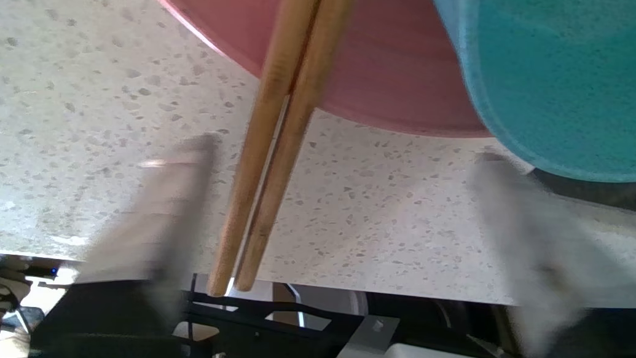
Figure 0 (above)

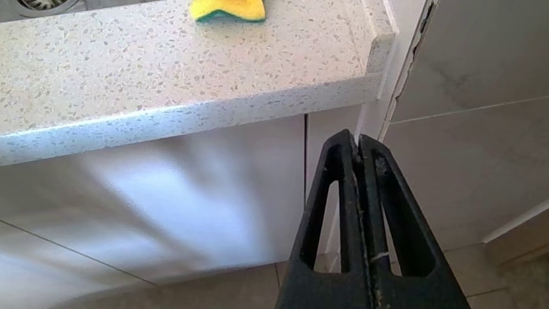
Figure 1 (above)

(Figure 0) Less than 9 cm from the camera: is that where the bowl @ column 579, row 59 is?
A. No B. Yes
A.
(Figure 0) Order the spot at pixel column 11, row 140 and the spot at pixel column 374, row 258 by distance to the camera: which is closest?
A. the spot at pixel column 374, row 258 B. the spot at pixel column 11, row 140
B.
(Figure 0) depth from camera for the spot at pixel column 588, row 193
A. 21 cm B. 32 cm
A.
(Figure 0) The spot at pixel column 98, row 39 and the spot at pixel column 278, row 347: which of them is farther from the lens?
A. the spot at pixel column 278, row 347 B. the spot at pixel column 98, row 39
A.
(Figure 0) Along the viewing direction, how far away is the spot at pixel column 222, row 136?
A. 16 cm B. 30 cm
A.
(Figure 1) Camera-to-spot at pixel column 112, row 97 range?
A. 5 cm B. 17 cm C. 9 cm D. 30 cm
D.
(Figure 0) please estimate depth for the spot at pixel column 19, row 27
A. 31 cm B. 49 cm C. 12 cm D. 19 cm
C.
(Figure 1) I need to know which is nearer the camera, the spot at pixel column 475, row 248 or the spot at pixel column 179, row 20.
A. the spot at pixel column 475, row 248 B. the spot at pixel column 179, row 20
B.
